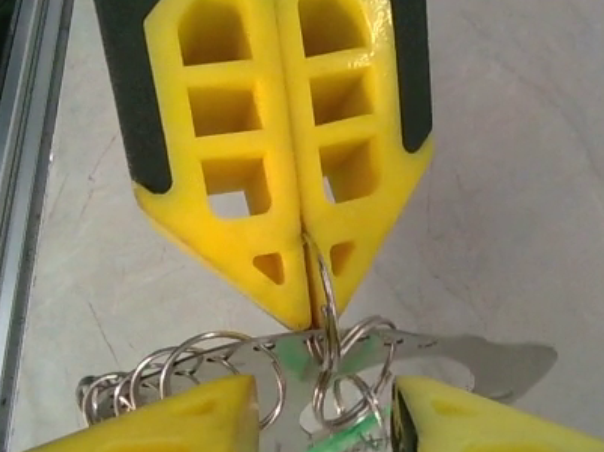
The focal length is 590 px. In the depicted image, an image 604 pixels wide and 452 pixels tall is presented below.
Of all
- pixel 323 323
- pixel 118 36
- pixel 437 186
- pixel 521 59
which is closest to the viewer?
pixel 118 36

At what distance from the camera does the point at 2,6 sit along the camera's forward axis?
36.7 cm

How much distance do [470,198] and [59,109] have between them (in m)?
0.258

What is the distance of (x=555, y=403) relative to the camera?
1.032ft

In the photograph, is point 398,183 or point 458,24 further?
point 458,24

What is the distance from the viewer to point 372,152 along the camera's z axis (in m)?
0.099

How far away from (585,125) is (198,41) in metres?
0.398

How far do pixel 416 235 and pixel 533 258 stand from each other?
74 millimetres

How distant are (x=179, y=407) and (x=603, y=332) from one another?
0.322 metres

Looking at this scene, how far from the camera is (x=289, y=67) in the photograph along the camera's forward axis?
91 millimetres

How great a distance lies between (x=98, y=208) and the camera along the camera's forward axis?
1.070ft

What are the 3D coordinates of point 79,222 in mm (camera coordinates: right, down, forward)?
(-119, -2, 320)

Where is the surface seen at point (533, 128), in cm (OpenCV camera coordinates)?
(16.4, -6.9, 40.9)

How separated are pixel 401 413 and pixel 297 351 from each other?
0.106 ft

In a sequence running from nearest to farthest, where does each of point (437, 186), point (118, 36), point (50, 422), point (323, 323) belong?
point (118, 36), point (323, 323), point (50, 422), point (437, 186)

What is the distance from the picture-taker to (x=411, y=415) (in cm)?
7.9

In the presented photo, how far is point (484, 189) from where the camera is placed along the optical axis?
37.6cm

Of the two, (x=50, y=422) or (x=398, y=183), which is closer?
(x=398, y=183)

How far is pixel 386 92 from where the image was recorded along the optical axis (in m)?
0.096

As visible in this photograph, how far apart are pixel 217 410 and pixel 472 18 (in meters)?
0.447

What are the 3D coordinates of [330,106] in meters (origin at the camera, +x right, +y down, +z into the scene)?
(0.005, -0.021, 0.100)

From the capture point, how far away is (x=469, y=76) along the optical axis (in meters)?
0.425
